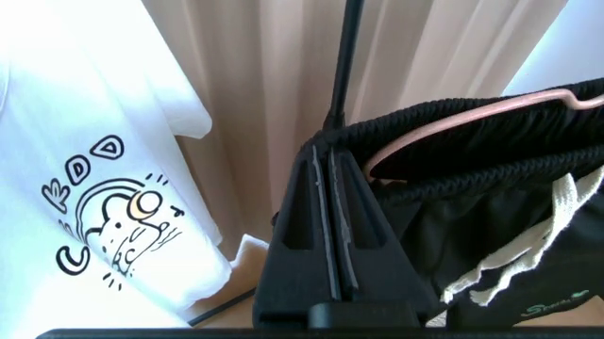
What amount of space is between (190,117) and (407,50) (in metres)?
0.505

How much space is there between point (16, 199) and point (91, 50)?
0.166 meters

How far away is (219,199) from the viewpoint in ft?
2.690

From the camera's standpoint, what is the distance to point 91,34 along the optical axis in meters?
0.316

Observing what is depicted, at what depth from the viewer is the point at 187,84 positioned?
468 millimetres

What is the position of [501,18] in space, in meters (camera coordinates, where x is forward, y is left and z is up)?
(0.781, -0.527, 0.396)

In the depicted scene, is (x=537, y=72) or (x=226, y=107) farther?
(x=537, y=72)

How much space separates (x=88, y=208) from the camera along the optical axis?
0.359m

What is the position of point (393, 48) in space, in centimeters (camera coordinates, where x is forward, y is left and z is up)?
(67.1, -20.9, 27.1)

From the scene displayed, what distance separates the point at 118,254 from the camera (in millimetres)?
441

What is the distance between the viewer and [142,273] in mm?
516

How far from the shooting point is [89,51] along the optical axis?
0.312 metres

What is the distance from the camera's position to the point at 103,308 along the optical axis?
1.119ft

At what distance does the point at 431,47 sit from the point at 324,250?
78.0 centimetres

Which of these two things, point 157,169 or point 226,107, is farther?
point 226,107

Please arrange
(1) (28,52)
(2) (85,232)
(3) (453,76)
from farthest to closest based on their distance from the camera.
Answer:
(3) (453,76) → (2) (85,232) → (1) (28,52)

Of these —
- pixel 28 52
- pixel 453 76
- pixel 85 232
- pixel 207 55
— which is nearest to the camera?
pixel 28 52

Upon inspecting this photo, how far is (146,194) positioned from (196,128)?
0.146 metres

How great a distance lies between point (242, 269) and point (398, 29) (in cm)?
89.2

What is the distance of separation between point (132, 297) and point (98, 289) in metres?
0.067

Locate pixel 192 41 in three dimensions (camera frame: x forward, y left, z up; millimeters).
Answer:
(511, 180, 218)

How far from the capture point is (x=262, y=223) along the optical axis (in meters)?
1.035

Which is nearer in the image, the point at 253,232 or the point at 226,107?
the point at 226,107
